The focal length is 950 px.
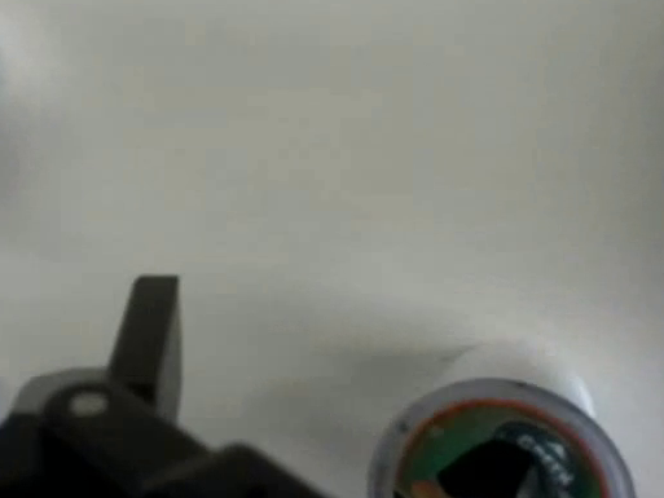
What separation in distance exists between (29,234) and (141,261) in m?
0.033

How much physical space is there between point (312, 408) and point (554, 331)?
61 mm

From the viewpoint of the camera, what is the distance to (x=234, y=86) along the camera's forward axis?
224 mm

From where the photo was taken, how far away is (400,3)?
21.1 cm

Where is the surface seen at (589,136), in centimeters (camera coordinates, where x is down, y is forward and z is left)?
(-2.4, 20.8, -5.5)

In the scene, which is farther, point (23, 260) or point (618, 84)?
point (23, 260)

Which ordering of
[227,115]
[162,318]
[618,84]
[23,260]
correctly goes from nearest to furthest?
1. [162,318]
2. [618,84]
3. [227,115]
4. [23,260]

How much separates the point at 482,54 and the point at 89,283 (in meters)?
0.114

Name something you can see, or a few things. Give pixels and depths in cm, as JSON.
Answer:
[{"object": "single-serve coffee pod", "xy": [504, 461], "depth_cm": 18.1}]

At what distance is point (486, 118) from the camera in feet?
0.697

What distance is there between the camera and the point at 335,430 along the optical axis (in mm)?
237

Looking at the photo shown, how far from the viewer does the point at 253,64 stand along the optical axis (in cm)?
22.2

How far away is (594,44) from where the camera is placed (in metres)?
0.204

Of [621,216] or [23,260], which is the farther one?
[23,260]

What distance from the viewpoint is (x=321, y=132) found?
0.726 ft

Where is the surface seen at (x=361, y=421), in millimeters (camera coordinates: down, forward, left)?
(42, 235, -7)

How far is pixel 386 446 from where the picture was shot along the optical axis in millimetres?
186

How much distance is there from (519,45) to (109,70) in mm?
98
